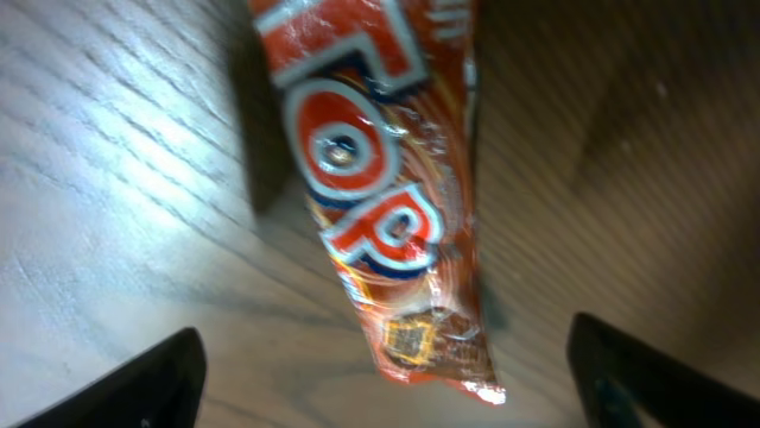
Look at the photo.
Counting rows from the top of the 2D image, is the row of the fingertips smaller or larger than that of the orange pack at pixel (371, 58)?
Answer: The row number is larger for the fingertips.
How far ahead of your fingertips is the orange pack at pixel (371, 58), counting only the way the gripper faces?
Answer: About 0.8 cm, forward only.
